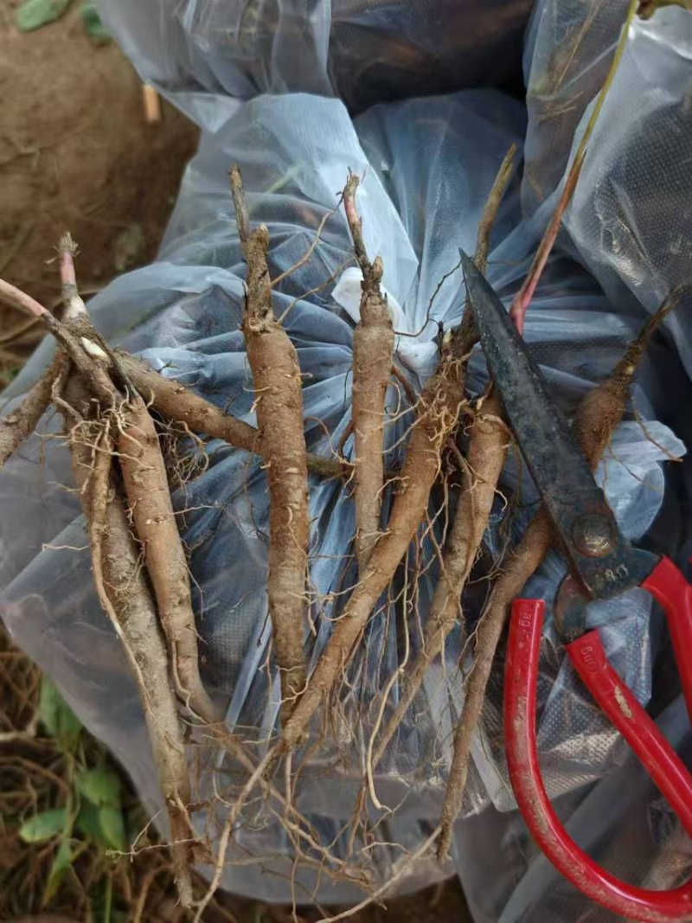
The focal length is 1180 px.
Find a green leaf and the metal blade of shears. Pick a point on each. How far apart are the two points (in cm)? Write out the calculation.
Green leaf: pixel (57, 715), depth ≈ 41.4 cm
Metal blade of shears: pixel (551, 452), depth ≈ 29.4 cm
Offset in the image plane ≈ 17.8 cm
Depth offset = 41.4 - 29.4 = 12.0 cm
Straight-line distance = √(offset in the image plane² + depth offset²) = √(17.8² + 12.0²) = 21.5 cm
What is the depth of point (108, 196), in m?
0.443
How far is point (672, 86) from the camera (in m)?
0.297
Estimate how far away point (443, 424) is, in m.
0.301
